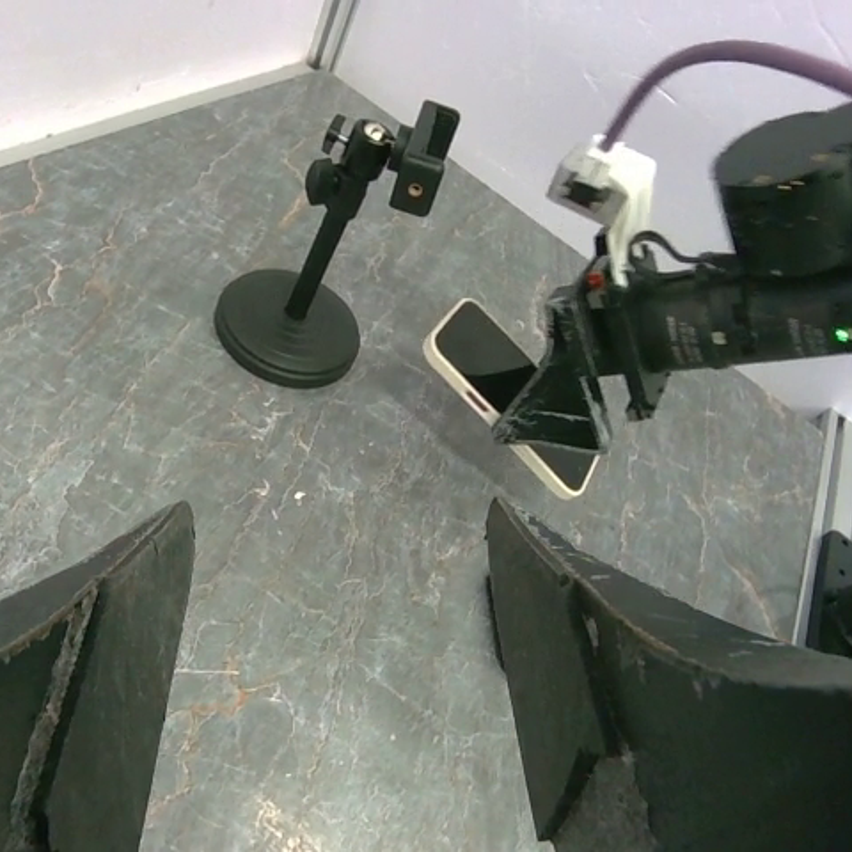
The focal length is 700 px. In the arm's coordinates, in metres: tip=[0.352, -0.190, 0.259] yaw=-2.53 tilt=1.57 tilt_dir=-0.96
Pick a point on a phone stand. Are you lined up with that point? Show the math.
Phone stand: at (291, 332)
Where the gripper would land if lowered vertically: (192, 783)
Offset right in the image ≈ 0.028 m
Offset up in the image ≈ 0.301 m
Image right, in the arm's axes = (cos(yaw), sin(yaw)) = (cos(-2.53), sin(-2.53)) = (-0.819, -0.574)
Image up, in the arm's axes = (-sin(yaw), cos(yaw)) = (0.574, -0.819)
Move = offset right * image right + offset up * image up = 0.028 * (-0.819, -0.574) + 0.301 * (0.574, -0.819) = (0.150, -0.263) m
Target = tip + move = (0.352, -0.190) + (0.150, -0.263) = (0.502, -0.453) m
Distance to move = sqrt(0.150^2 + (-0.263)^2) = 0.303 m
Lined up (within 0.02 m)? 0.303 >= 0.02, so no
